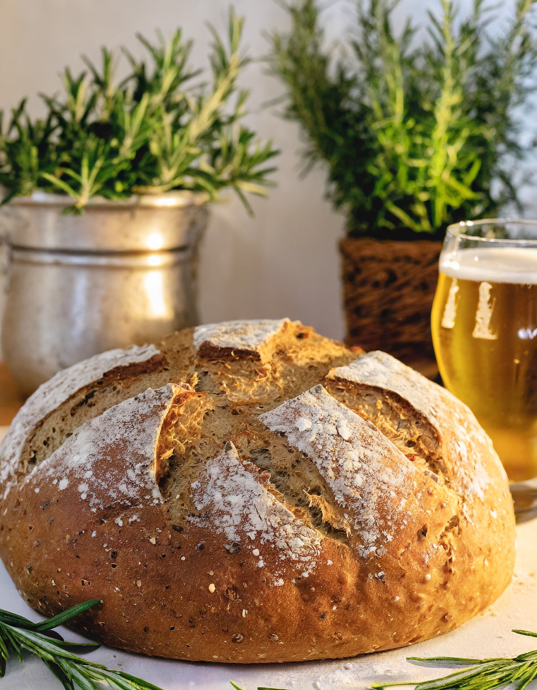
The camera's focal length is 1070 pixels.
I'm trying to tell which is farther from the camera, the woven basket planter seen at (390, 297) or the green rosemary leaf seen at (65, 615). The woven basket planter
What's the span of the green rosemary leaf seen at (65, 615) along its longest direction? 1.2 in
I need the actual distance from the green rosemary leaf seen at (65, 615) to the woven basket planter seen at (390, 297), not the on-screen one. 16.5 in
